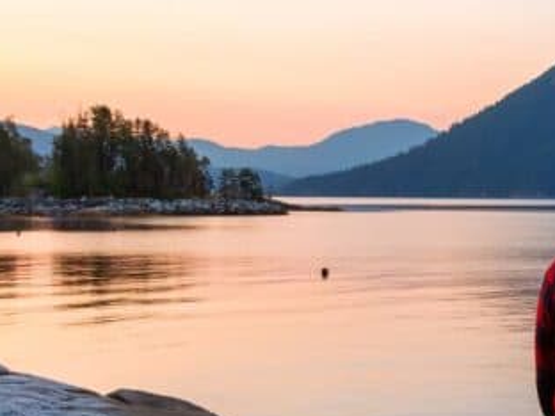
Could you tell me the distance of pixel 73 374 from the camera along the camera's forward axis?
30.8 meters

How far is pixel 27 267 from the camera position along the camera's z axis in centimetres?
6782

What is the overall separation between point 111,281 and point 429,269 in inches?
916

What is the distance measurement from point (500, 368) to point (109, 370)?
38.1 feet

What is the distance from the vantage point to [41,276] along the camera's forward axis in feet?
202

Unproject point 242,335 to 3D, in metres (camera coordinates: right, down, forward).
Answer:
(-1.21, 4.67, 38.62)

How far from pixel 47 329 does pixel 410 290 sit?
76.6ft

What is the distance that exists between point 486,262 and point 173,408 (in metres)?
64.8

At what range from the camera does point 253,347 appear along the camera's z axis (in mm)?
35690

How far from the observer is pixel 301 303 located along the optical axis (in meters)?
49.9

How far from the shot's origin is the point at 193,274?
64.4 m

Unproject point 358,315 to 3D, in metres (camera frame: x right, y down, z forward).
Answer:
(3.50, 4.63, 44.85)

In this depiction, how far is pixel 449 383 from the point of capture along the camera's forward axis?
28.7 metres

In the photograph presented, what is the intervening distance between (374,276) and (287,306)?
1905cm

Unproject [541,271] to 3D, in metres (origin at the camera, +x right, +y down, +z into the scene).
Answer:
(17.29, 4.12, 67.51)

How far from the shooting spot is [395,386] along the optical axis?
28.4m

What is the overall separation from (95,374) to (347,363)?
7.52 m

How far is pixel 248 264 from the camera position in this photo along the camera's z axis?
249ft
